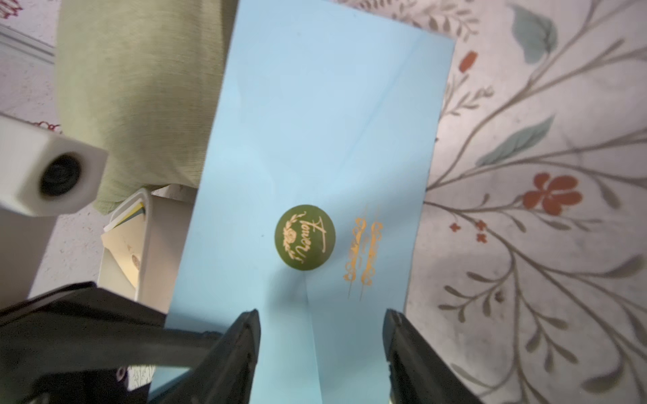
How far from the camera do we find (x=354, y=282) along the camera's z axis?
0.379 feet

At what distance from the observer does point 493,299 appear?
93mm

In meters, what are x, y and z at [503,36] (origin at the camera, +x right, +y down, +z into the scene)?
(0.085, -0.070, 0.105)

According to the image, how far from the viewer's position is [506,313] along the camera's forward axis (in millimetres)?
89

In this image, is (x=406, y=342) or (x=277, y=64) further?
(x=277, y=64)

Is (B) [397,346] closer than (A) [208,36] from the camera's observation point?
Yes

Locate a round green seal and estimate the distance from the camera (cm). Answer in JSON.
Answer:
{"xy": [305, 240], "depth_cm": 11.2}

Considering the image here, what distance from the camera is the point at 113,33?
0.552 ft

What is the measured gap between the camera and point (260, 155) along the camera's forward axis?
0.360 ft

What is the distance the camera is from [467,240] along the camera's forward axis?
0.334 ft

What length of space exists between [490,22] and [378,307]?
14.2 centimetres

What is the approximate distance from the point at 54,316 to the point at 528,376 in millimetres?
171

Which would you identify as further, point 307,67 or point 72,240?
point 72,240

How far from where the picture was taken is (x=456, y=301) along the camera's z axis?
0.330ft

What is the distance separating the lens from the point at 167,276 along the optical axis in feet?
0.709

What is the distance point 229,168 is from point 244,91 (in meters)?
0.035

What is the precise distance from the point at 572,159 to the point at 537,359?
7.0cm

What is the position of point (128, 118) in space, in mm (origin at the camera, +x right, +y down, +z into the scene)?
(-139, -53, 163)
